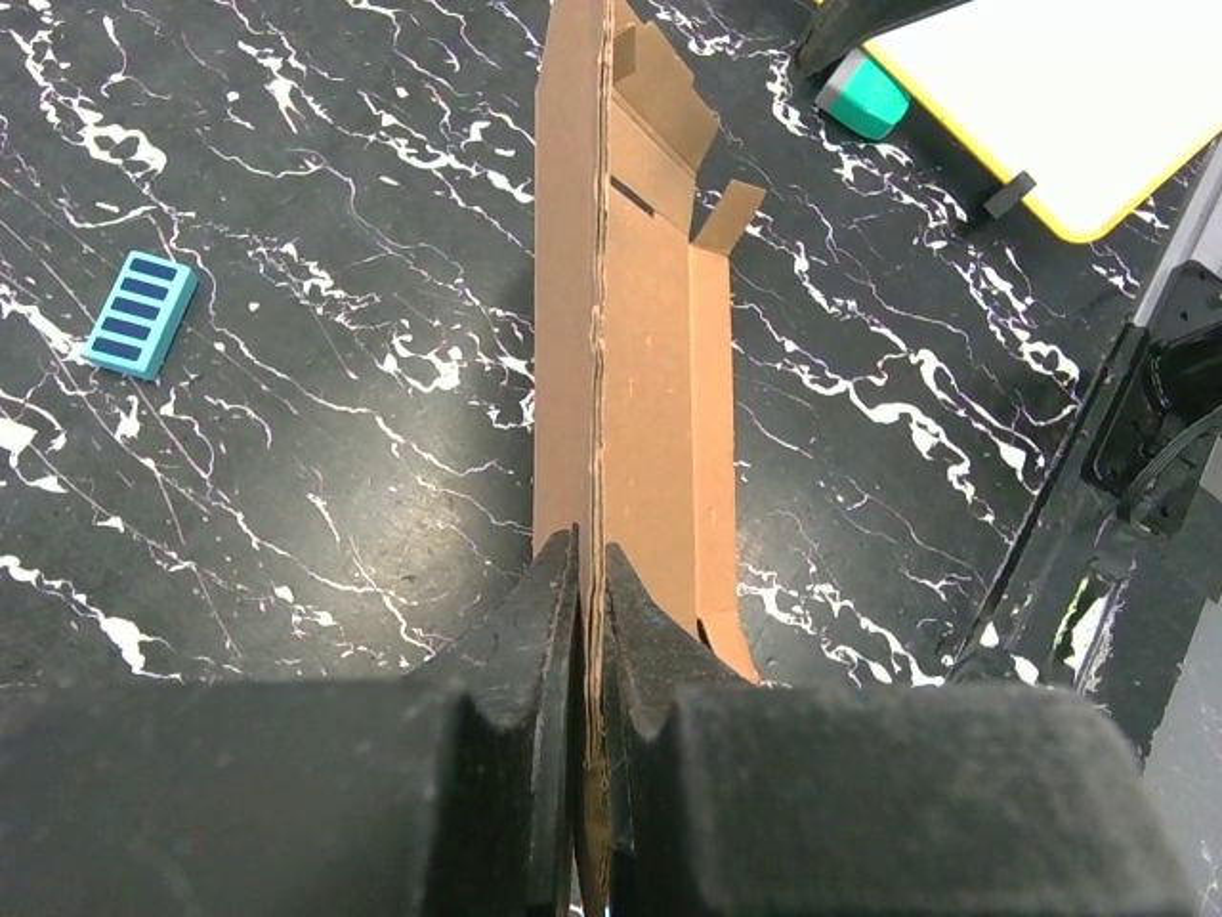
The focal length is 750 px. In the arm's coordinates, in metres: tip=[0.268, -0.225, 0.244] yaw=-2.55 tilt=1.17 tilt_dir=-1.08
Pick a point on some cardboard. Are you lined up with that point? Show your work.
Cardboard: at (634, 362)
Going straight down, the gripper lands at: (483, 633)
Error right in the image ≈ 0.052 m
Error up in the image ≈ 0.112 m
Image right, in the arm's axes = (cos(yaw), sin(yaw)) = (cos(-2.55), sin(-2.55)) = (-0.830, -0.558)
Image up, in the arm's axes = (-sin(yaw), cos(yaw)) = (0.558, -0.830)
Move = error right × image right + error up × image up = 0.052 × (-0.830, -0.558) + 0.112 × (0.558, -0.830) = (0.019, -0.122) m
Goal = tip + move = (0.268, -0.225) + (0.019, -0.122) = (0.287, -0.347) m
Distance to move = √(0.019² + (-0.122)²) = 0.123 m
Lined up (within 0.02 m)? 0.123 ≥ 0.02, so no
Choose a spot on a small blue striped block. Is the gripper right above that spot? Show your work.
Small blue striped block: at (149, 295)
Going straight down, the gripper lands at: (483, 633)
Error right in the image ≈ -0.169 m
Error up in the image ≈ 0.153 m
Image right, in the arm's axes = (cos(yaw), sin(yaw)) = (cos(-2.55), sin(-2.55)) = (-0.830, -0.558)
Image up, in the arm's axes = (-sin(yaw), cos(yaw)) = (0.558, -0.830)
Move = error right × image right + error up × image up = -0.169 × (-0.830, -0.558) + 0.153 × (0.558, -0.830) = (0.226, -0.033) m
Goal = tip + move = (0.268, -0.225) + (0.226, -0.033) = (0.494, -0.258) m
Distance to move = √(0.226² + (-0.033)²) = 0.228 m
Lined up (within 0.02 m)? 0.228 ≥ 0.02, so no
